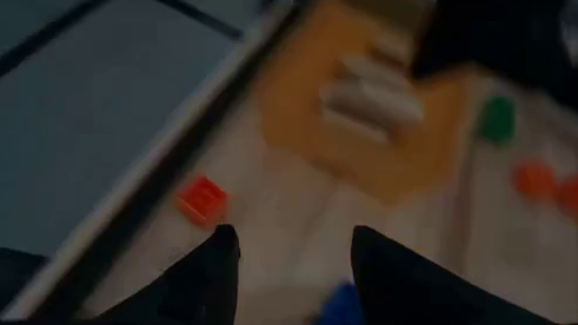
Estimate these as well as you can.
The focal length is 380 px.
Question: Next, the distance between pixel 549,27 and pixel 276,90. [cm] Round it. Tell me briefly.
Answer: About 25 centimeters apart.

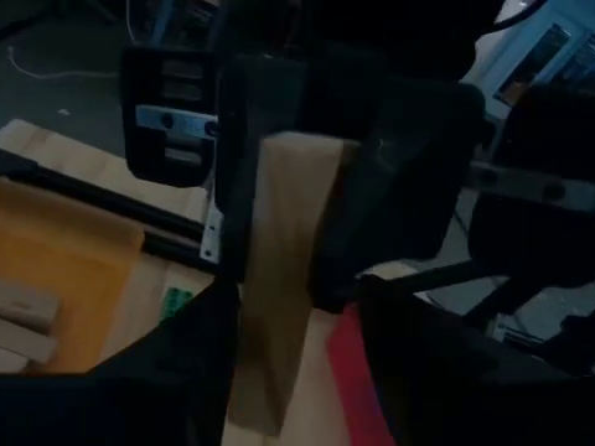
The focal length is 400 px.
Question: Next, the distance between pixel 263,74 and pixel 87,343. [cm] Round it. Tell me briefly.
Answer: About 37 centimeters apart.

